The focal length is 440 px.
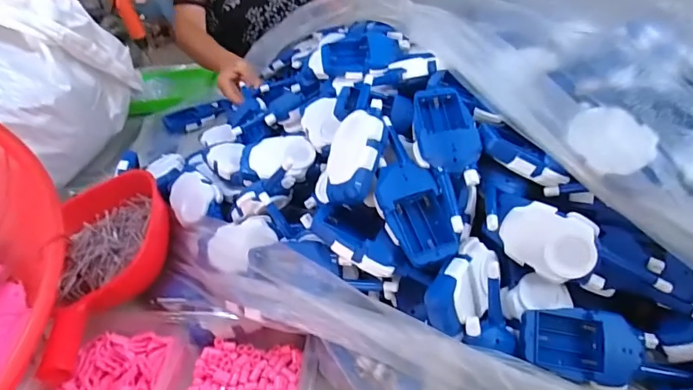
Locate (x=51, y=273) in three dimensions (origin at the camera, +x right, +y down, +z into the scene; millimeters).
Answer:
(-288, 76, 429)

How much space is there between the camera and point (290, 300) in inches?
18.25

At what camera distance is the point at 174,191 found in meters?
0.625

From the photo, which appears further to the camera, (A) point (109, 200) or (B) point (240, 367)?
(A) point (109, 200)

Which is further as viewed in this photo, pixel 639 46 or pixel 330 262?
pixel 639 46

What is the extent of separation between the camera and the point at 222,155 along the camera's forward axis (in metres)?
0.618

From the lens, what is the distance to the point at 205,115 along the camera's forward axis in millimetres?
953

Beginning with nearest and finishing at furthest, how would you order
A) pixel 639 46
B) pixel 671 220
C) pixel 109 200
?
1. pixel 671 220
2. pixel 639 46
3. pixel 109 200

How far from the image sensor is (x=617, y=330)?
40.3 centimetres

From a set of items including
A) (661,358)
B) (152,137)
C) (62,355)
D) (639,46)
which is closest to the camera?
(661,358)

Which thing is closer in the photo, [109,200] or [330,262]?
[330,262]

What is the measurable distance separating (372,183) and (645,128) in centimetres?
26.2

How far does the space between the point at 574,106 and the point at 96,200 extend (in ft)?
2.132

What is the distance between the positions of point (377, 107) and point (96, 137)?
24.63 inches

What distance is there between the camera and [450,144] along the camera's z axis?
0.447m

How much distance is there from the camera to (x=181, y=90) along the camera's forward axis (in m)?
1.102

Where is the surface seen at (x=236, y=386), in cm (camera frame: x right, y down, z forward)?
(-12.3, 21.5, 49.5)

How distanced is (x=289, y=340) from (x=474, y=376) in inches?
8.96

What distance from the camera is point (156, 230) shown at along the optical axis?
0.578m

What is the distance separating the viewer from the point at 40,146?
772 millimetres

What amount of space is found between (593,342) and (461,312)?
12.9cm

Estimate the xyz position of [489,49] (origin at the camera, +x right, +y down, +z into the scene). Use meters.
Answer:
(0.175, -0.178, 0.534)

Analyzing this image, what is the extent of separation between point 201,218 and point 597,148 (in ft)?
1.547
